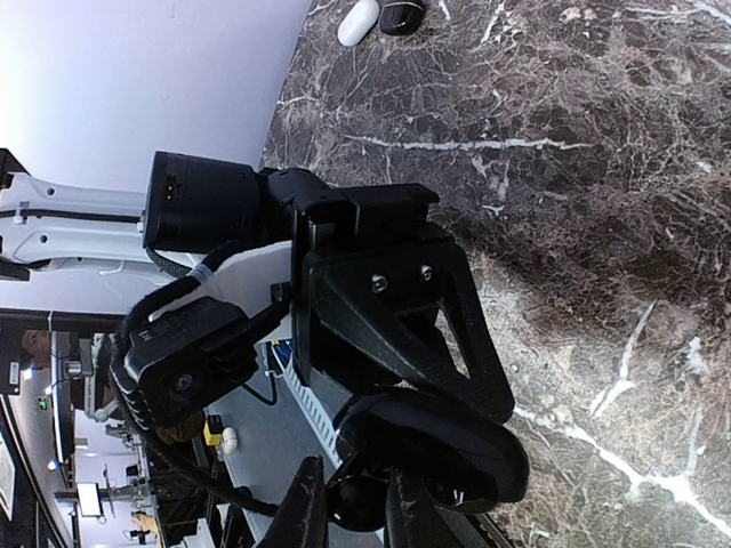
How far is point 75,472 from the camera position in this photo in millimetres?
2562

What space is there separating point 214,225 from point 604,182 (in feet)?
0.715

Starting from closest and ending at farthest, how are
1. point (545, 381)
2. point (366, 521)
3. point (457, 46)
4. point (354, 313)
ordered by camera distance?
point (366, 521), point (354, 313), point (545, 381), point (457, 46)

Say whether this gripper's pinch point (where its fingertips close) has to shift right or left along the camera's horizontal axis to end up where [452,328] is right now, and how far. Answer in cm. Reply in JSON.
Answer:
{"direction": "right", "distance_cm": 3.7}

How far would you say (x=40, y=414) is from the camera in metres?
3.464

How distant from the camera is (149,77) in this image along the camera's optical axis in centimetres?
52.4

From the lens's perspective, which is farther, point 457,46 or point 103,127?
point 103,127

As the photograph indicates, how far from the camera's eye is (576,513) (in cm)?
17.8

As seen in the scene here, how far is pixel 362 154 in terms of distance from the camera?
1.271ft

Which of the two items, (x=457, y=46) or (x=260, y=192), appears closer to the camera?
(x=260, y=192)

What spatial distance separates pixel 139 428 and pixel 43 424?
529.8cm

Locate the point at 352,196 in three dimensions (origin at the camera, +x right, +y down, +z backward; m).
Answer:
(-0.001, -0.031, -0.152)

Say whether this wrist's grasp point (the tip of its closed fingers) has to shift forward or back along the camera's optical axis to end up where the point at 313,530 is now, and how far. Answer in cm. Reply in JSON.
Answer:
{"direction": "back", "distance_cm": 3.2}

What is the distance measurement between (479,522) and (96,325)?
74.5 cm

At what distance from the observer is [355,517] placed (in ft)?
0.258

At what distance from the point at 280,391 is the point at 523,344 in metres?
0.367

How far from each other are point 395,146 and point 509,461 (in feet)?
0.997

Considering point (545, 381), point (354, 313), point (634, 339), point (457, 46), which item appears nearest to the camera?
point (354, 313)

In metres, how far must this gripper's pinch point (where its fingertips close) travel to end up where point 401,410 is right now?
0.021

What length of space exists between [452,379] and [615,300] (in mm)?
127

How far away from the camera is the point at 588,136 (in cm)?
19.3

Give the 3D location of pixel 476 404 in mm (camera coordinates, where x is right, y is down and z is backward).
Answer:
(37, 40, -112)

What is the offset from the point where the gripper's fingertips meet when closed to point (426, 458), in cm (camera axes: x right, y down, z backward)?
(1.9, -0.4, -0.1)

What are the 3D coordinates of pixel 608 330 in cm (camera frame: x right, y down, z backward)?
(13.8, 3.0, -18.2)

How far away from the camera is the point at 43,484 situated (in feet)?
10.915

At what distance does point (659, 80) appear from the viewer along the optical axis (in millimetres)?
152

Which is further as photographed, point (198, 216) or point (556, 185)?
point (556, 185)
